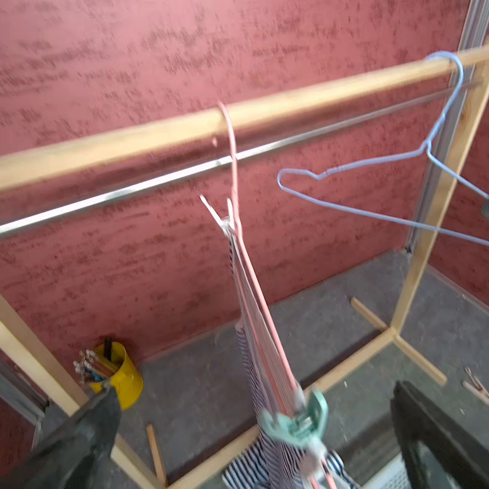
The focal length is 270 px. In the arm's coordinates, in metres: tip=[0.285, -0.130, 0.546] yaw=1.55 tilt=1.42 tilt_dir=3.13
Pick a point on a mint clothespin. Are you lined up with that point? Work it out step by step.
Mint clothespin: at (297, 422)
Spot straight below the gripper: below the picture
Gap right in the picture: about 0.018 m
Gap up in the picture: about 0.034 m
Picture right, in the arm's axes = (cos(yaw), sin(yaw)) = (cos(1.55), sin(1.55)) = (0.021, 1.000)
Picture up, in the arm's axes = (-sin(yaw), cos(yaw)) = (-1.000, 0.021)
Move = gap right * picture right + gap up * picture up = 0.018 * (0.021, 1.000) + 0.034 * (-1.000, 0.021) = (-0.034, 0.019) m
Target = tip + move = (0.285, -0.130) + (-0.034, 0.019) = (0.251, -0.111) m
Distance to move = sqrt((-0.034)^2 + 0.019^2) = 0.039 m
Lined up (within 0.02 m)? 0.039 >= 0.02, so no
